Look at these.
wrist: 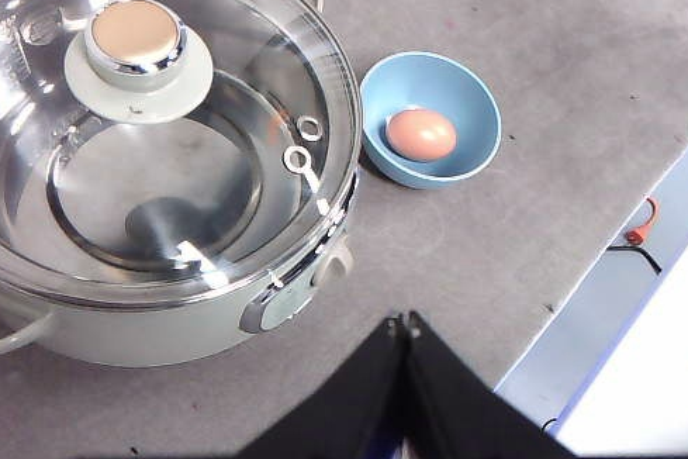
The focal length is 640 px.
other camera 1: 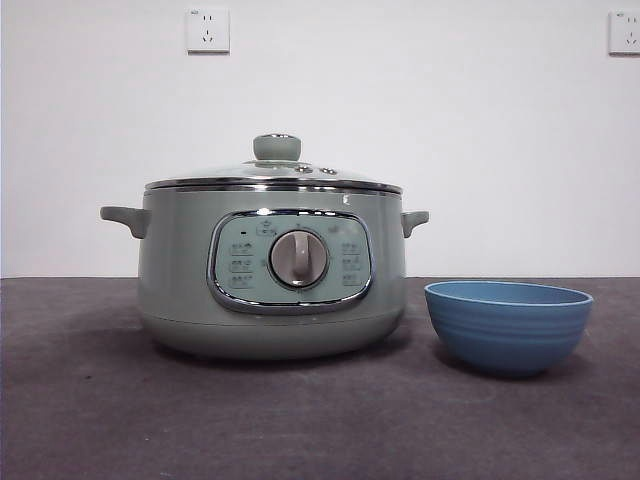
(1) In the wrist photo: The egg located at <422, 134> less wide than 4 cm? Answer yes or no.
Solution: No.
